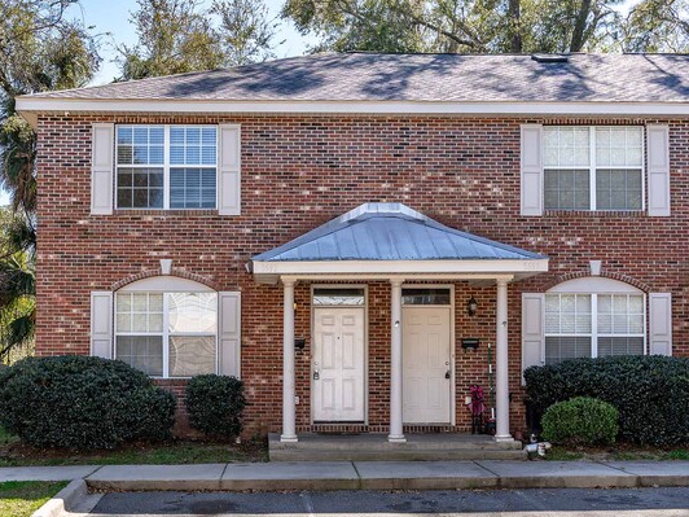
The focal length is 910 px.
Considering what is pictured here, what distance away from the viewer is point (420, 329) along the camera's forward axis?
1534cm

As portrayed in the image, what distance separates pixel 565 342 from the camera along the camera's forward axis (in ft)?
50.1

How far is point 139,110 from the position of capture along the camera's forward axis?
49.6 ft

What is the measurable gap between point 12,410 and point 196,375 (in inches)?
120

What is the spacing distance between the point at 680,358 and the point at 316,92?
7.48 meters

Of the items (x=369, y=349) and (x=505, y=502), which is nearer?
(x=505, y=502)

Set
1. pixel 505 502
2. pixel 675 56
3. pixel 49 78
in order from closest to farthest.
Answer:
1. pixel 505 502
2. pixel 675 56
3. pixel 49 78

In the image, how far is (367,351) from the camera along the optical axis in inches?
595

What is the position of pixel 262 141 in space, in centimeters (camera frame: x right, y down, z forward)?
(-139, -197, 1537)

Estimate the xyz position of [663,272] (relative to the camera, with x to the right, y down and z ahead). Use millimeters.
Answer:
(5436, 243, 15366)

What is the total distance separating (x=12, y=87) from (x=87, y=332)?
11380 millimetres

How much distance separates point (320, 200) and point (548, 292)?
4.15 meters

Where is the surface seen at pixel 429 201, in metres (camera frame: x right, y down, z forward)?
(1.44, -0.97, 15.43)

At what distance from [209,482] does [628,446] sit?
6616 mm

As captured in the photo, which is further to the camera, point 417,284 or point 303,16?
point 303,16

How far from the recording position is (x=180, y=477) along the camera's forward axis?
11.5 m

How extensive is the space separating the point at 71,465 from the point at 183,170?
17.3ft

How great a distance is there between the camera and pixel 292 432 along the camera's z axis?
13.4 meters

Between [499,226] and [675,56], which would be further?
[675,56]

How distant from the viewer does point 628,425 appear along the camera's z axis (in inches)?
543

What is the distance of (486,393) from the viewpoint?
15.1 metres

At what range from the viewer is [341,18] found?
3155 cm

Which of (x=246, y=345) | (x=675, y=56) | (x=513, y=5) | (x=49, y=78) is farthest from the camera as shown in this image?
(x=513, y=5)
